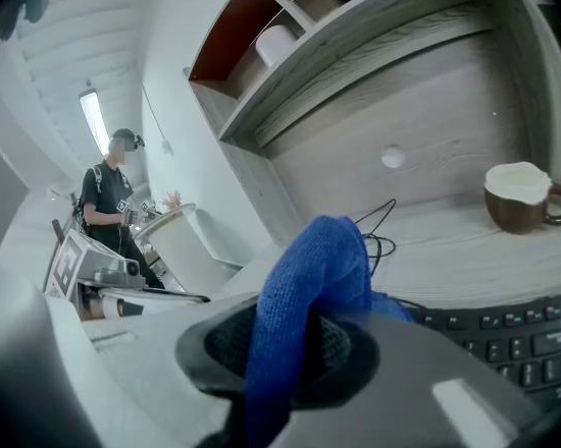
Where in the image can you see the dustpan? I can't find the dustpan in this picture.
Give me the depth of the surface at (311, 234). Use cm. 9.7 cm.
